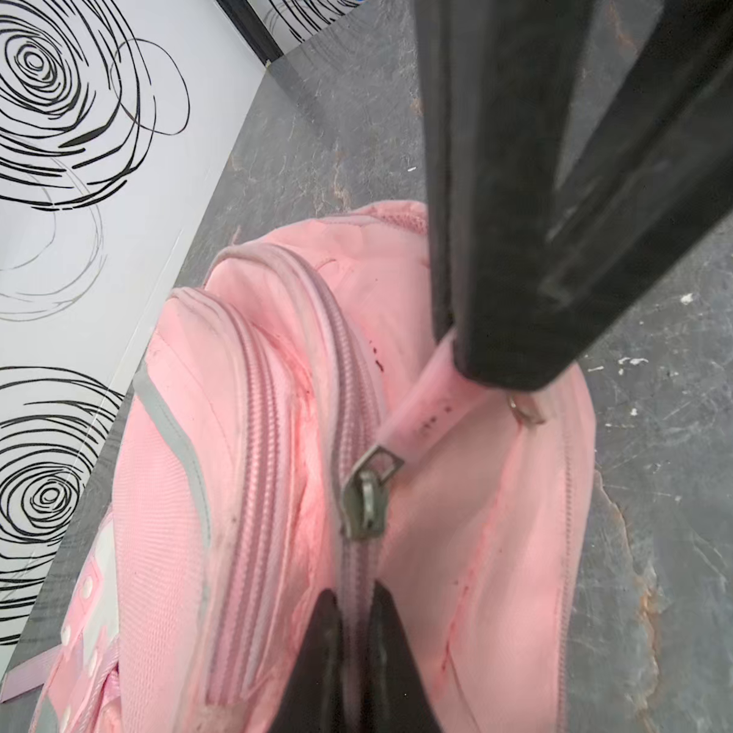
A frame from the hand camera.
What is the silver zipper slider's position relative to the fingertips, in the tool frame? Travel 0.3 centimeters to the right, 3.3 centimeters up and 0.1 centimeters forward.
